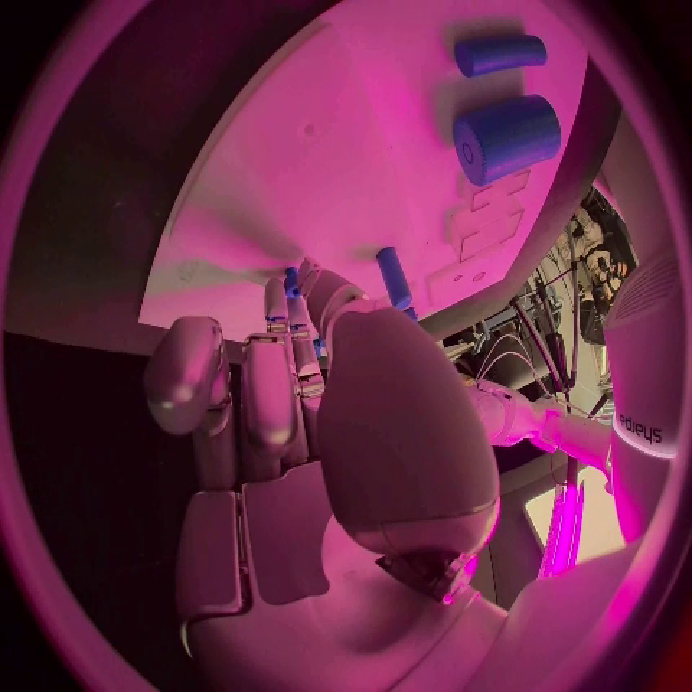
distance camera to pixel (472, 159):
70 mm
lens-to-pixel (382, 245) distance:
147 mm
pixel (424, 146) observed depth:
81 mm
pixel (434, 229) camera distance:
148 mm
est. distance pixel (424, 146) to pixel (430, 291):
187 mm
